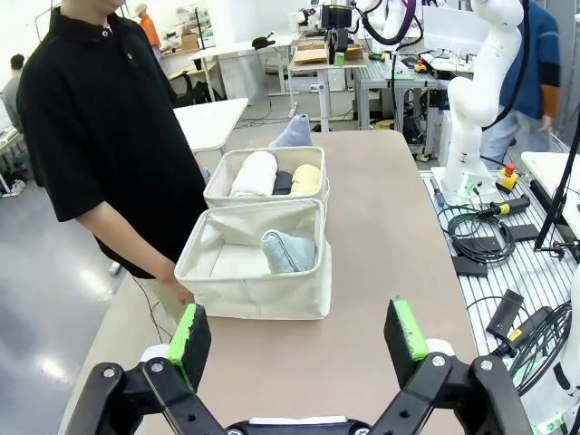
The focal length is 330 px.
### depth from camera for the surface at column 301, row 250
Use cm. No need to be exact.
60

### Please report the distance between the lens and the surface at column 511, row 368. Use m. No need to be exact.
0.57

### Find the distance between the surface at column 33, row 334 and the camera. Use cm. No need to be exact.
167

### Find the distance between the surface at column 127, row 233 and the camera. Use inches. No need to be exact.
25

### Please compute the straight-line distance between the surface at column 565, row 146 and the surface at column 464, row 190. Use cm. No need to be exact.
272

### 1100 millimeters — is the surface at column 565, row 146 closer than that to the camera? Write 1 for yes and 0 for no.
0

